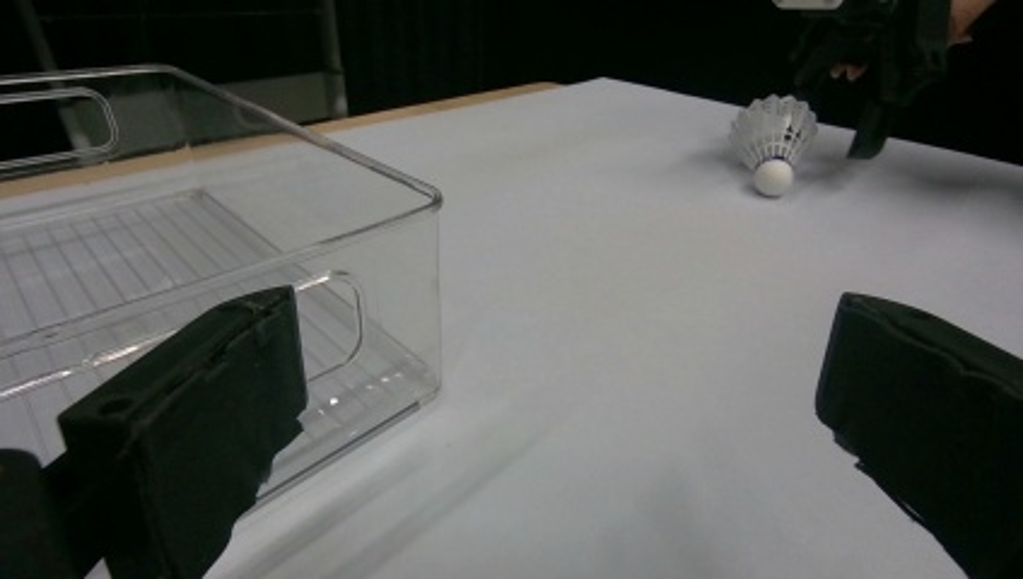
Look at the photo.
> How far should the jaws open to grab the white feathered shuttlecock?
~2.3 in.
